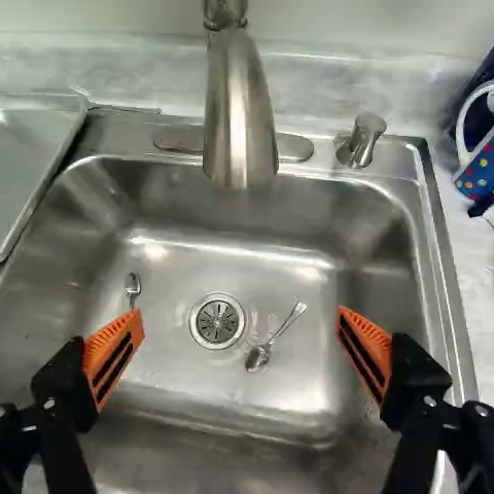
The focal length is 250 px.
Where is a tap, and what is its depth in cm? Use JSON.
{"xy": [240, 112], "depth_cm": 14.7}
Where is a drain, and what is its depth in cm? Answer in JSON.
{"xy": [216, 320], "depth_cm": 50.9}
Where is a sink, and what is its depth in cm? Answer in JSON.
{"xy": [238, 408], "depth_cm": 43.8}
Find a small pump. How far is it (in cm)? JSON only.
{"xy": [364, 142], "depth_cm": 34.1}
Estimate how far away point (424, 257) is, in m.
0.317
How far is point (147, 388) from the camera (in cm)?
45.9
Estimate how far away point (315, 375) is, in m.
0.453
